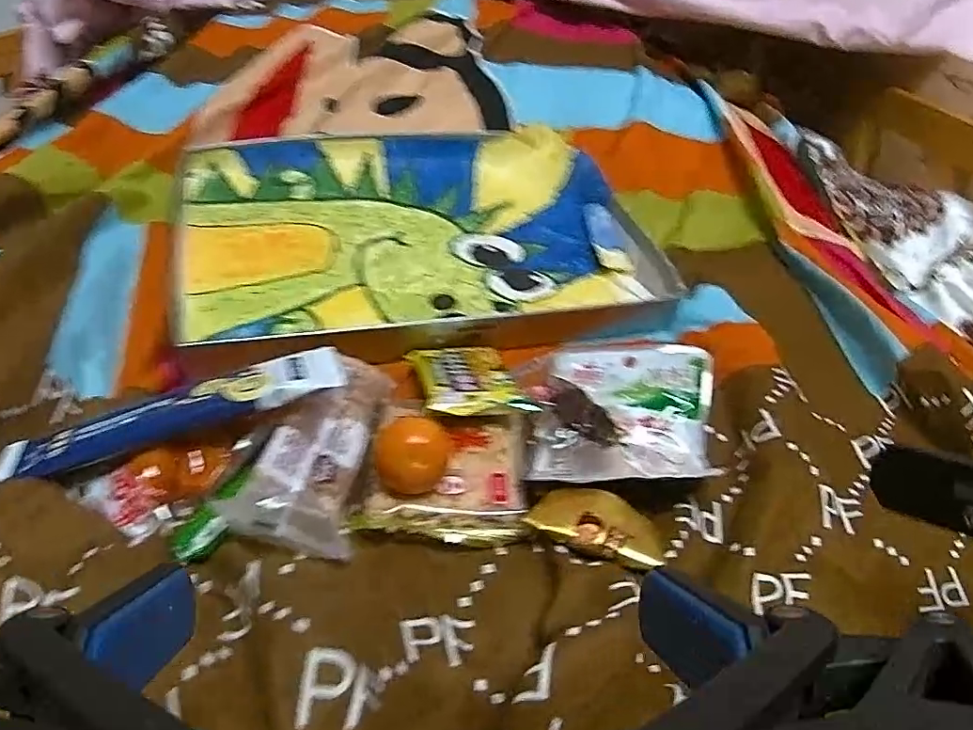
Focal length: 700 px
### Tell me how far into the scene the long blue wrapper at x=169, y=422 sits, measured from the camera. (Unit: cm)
In this image, the depth of the long blue wrapper at x=169, y=422 is roughly 30.4 cm.

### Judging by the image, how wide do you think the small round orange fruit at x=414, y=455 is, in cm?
The physical width of the small round orange fruit at x=414, y=455 comes out to 3.3 cm.

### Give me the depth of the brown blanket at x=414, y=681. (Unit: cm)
The brown blanket at x=414, y=681 has a depth from the camera of 23.9 cm.

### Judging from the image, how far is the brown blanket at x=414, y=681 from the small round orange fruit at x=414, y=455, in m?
The distance of the brown blanket at x=414, y=681 from the small round orange fruit at x=414, y=455 is about 0.100 m.

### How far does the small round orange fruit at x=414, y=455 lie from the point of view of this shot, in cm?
Measured from the camera, the small round orange fruit at x=414, y=455 is 30.1 cm away.

